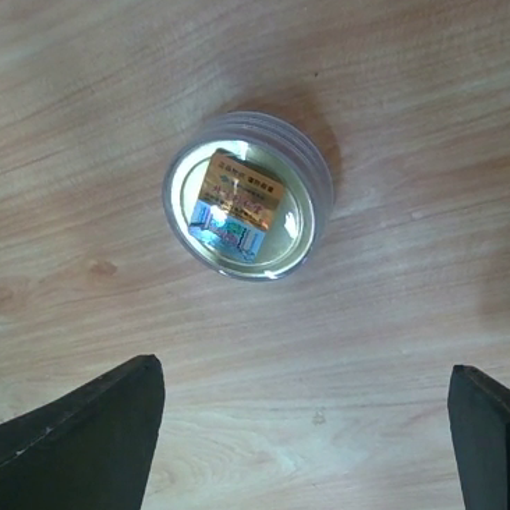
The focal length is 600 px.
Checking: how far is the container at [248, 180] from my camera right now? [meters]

0.13

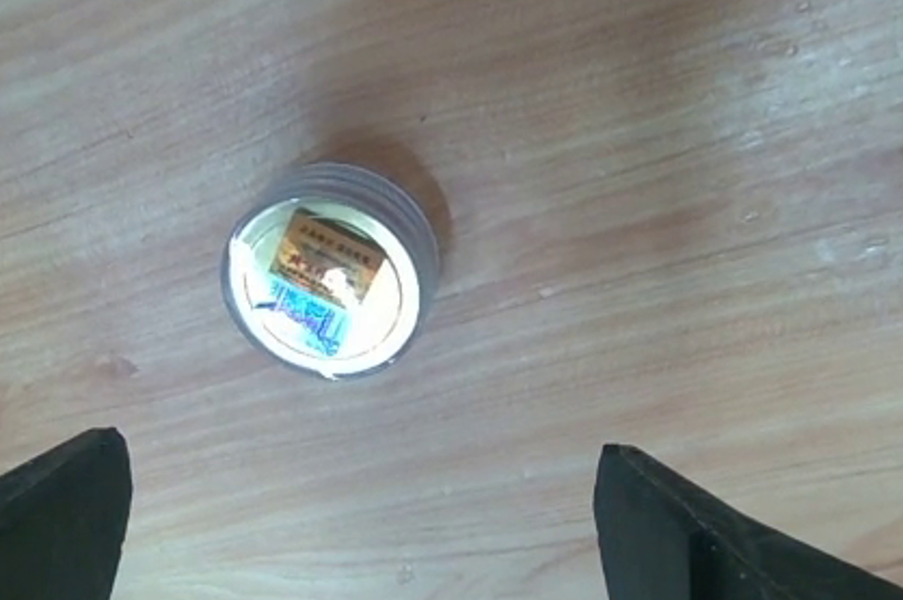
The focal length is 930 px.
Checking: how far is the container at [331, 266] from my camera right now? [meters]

0.17

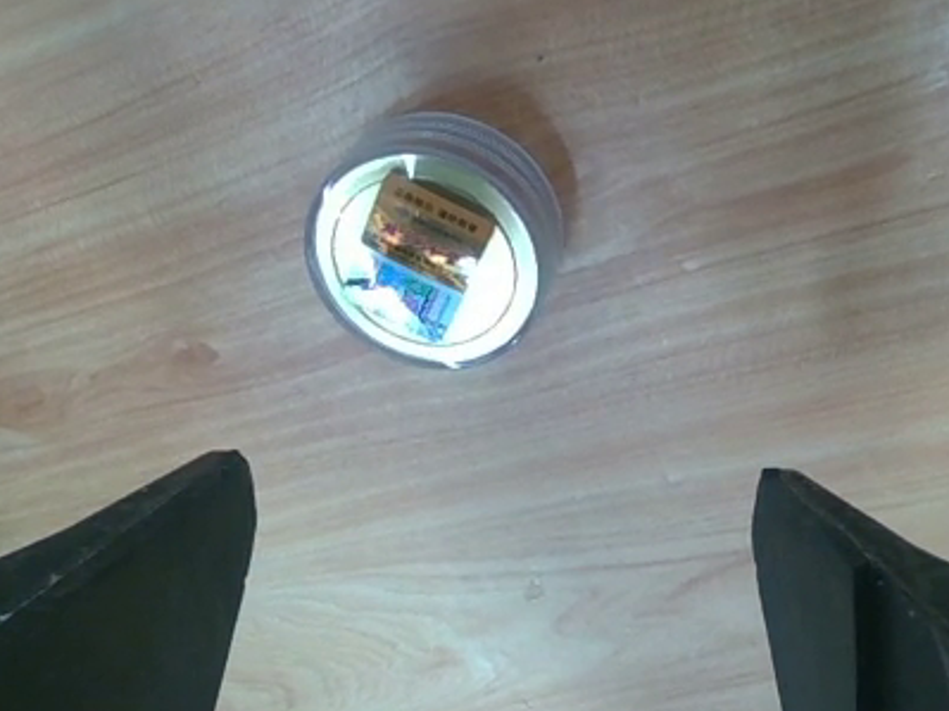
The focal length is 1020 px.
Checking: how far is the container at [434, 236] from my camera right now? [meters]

0.16

